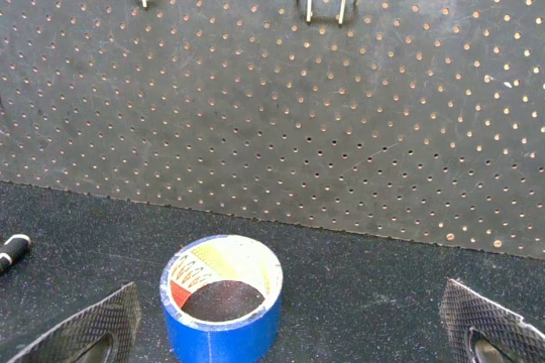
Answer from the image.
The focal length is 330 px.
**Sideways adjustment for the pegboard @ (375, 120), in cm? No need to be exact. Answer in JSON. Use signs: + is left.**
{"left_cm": -8}

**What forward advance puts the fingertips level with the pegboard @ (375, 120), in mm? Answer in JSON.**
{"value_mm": 252}

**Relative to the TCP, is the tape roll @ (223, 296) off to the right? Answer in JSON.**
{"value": false}

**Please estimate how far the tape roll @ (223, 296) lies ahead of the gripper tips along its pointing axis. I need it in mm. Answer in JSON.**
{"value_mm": 134}

